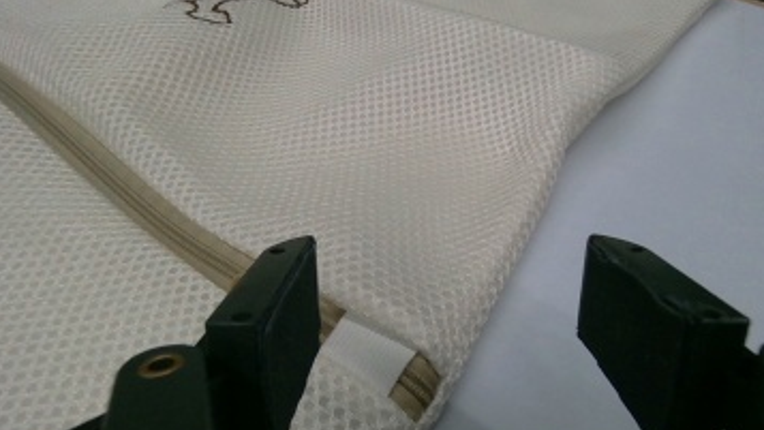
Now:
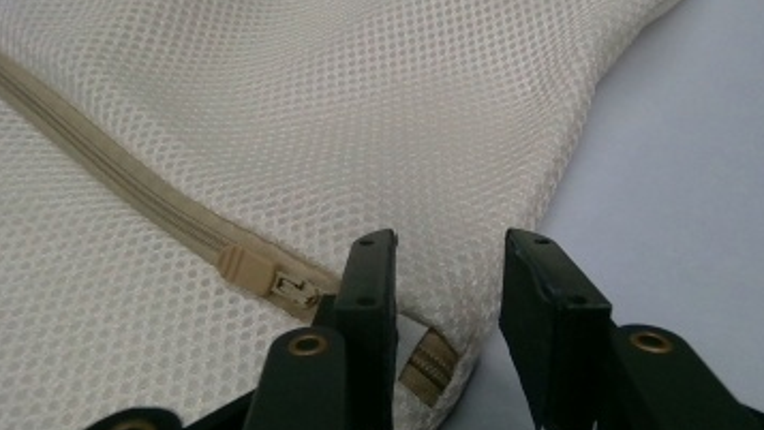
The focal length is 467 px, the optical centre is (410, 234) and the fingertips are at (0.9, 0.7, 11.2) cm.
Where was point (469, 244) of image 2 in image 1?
[453, 282]
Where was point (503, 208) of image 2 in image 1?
[483, 252]
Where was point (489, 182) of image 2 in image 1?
[471, 229]
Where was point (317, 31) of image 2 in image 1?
[323, 86]
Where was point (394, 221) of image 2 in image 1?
[389, 259]
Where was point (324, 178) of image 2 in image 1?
[327, 218]
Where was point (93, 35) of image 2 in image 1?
[122, 79]
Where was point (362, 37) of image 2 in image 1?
[363, 95]
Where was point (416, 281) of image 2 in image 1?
[406, 311]
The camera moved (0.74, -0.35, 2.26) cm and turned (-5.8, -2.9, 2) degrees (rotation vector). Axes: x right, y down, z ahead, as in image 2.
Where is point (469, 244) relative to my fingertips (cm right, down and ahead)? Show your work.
Same point in image 1: (453, 282)
Lens distortion: small
Corrected for the turn = (453, 282) rotated by (5.8, 2.9, -2) degrees = (478, 233)
Parallax in y = 233 - 244 = -11 px
Pixels from centre = 233 - 234 = -1 px
Depth = (focal length · move down - pixels from centre · move ahead) / parallax = (467 · (-0.35) - (-1) · 2.26) / (-11) = (-163.45 - (-2.26)) / (-11) = -161.19 / (-11) = 14.7 cm
Right of the camera = (x - centre x) · depth / focal length = (469 - 410) · 14.7 / 467 = 1.9 cm
Down from the camera = (y - centre y) · depth / focal length = (244 - 234) · 14.7 / 467 = 0.3 cm
From the fingertips = (right, down, depth) - fingertips = (1.9, 0.3, 14.7) - (0.9, 0.7, 11.2) = (1.0, -0.4, 3.5) cm
Between the fingers? no
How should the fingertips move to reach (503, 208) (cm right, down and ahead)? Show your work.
Same point in image 1: (483, 252)
Lens distortion: small
Corrected for the turn = (483, 252) rotated by (5.8, 2.9, -2) degrees = (507, 202)
Parallax in y = 202 - 208 = -6 px, too small to triangulate
Depth by eye ≈ 15.4 cm
Right of the camera = (x - centre x) · depth / focal length = (503 - 410) · 15.4 / 467 = 3.1 cm
Down from the camera = (y - centre y) · depth / focal length = (208 - 234) · 15.4 / 467 = -0.9 cm
From the fingertips = (right, down, depth) - fingertips = (3.1, -0.9, 15.4) - (0.9, 0.7, 11.2) = (2.2, -1.6, 4.2) cm
Between the fingers? no
